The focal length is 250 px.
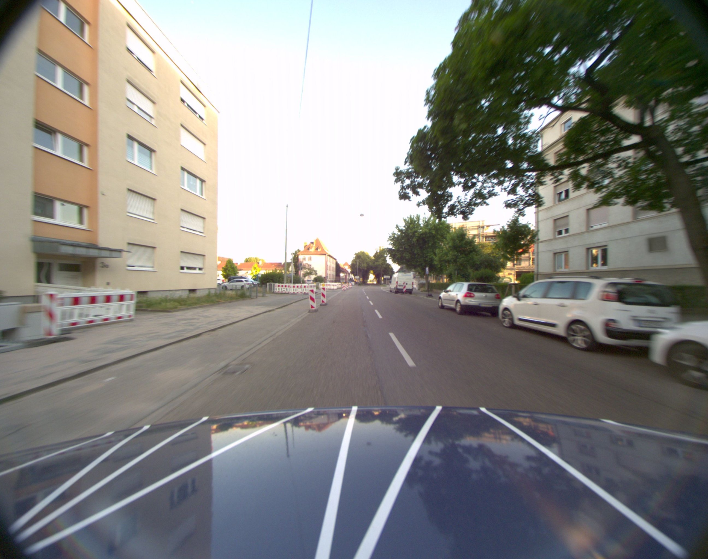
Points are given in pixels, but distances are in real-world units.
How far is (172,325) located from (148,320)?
1.91 metres

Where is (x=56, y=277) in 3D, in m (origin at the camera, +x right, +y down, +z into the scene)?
(-12.39, -0.20, 10.30)

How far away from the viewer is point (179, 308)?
41.8ft

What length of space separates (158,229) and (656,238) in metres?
29.3

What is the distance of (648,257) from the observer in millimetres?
16524

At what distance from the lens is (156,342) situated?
21.6ft

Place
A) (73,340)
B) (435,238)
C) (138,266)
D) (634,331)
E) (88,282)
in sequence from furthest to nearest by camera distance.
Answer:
1. (435,238)
2. (138,266)
3. (88,282)
4. (73,340)
5. (634,331)

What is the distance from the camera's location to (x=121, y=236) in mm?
12309

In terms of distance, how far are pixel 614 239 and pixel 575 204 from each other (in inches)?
179

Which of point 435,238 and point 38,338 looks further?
point 435,238

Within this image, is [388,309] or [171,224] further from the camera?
[171,224]

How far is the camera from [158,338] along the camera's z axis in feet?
23.1

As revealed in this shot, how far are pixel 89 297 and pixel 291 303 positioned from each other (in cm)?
1002

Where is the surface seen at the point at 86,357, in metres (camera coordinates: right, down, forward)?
(-5.71, 1.60, 5.28)

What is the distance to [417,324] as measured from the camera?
30.9 feet

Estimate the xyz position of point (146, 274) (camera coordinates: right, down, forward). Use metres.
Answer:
(-11.49, -0.41, 13.67)

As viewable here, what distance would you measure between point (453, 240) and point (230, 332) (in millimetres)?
20303

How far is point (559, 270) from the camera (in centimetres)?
2209

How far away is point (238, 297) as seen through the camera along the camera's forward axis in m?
19.1

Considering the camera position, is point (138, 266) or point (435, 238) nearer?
point (138, 266)

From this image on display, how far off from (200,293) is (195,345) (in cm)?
1330

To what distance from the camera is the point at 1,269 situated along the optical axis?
8349 mm

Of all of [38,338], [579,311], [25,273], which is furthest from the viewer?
[25,273]
